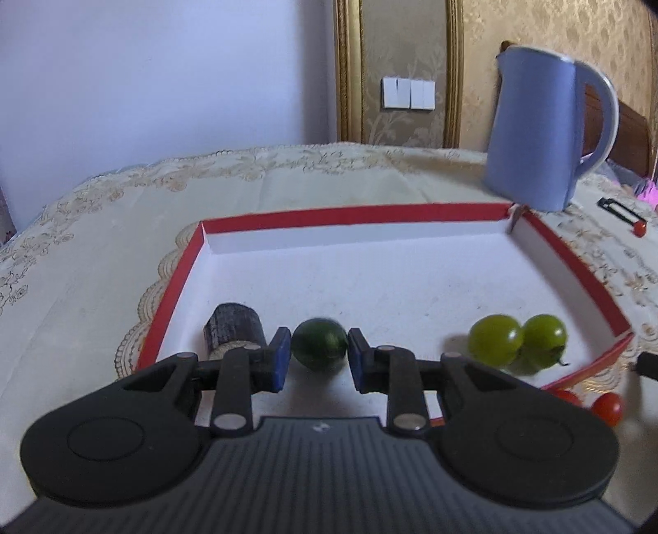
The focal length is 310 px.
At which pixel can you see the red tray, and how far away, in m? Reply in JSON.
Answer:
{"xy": [354, 214], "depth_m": 0.259}

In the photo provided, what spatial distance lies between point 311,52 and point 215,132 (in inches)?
13.91

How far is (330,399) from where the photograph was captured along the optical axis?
0.15 metres

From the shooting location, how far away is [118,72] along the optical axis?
1.964 ft

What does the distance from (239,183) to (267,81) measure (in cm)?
50.7

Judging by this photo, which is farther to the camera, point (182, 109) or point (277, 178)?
point (182, 109)

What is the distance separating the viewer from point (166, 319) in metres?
0.17

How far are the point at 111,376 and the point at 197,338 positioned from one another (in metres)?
0.07

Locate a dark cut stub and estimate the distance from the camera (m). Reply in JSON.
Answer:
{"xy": [232, 331], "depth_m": 0.150}

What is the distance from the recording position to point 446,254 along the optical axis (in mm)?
252

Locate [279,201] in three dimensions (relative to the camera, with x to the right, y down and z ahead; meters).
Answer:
(-0.049, -0.068, 0.355)

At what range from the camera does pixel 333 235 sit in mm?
263

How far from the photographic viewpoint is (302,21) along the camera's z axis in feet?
2.16

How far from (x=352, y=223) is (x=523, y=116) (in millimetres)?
288

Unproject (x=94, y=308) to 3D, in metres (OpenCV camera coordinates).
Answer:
(-0.193, 0.042, 0.208)

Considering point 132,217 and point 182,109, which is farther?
point 182,109

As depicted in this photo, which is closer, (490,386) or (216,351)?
(490,386)

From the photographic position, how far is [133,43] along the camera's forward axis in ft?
1.87

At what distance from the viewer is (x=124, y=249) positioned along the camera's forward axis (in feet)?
0.93
